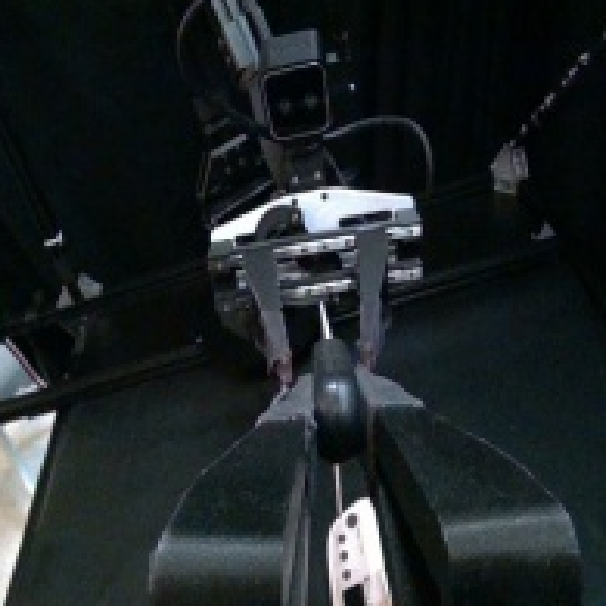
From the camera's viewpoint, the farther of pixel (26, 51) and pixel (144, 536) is pixel (26, 51).
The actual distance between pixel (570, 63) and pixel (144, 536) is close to 69.5 cm.
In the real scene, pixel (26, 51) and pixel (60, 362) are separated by 41.3 cm, point to point.
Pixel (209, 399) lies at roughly 68.4 cm from the camera.
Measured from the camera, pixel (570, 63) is 64.2 cm away.
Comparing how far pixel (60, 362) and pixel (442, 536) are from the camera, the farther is pixel (60, 362).
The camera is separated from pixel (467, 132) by 81.1 cm.
